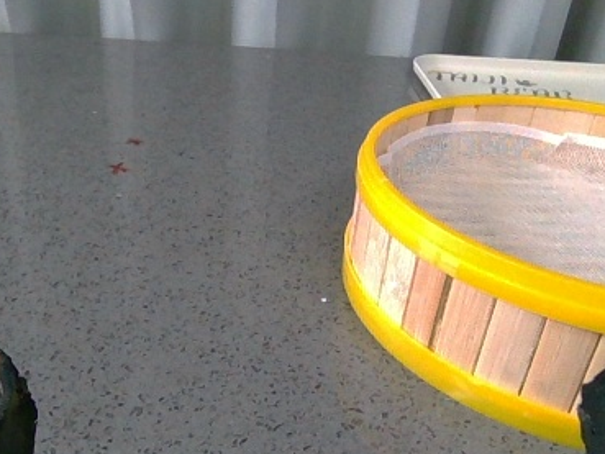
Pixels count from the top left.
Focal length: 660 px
the steamer basket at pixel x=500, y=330 approach depth from the fingertips: 0.117 m
the steamer basket offset from gripper (L/R): 0.085 m to the right
